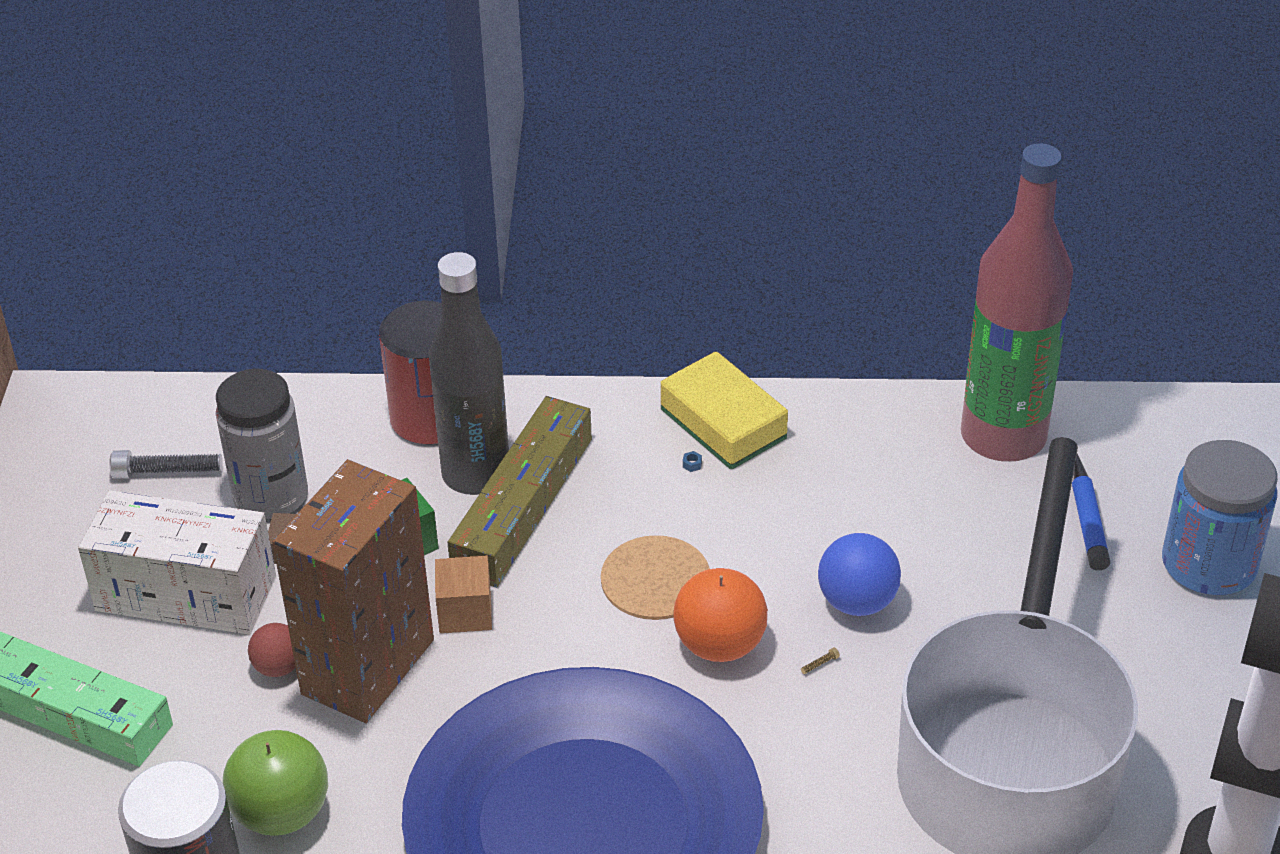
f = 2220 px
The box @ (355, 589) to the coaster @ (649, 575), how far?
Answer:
approximately 0.29 meters
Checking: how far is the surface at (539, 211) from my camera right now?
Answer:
approximately 3.56 meters
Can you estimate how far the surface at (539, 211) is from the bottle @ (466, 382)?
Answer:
approximately 1.77 meters
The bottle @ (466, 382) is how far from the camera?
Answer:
approximately 1.82 meters
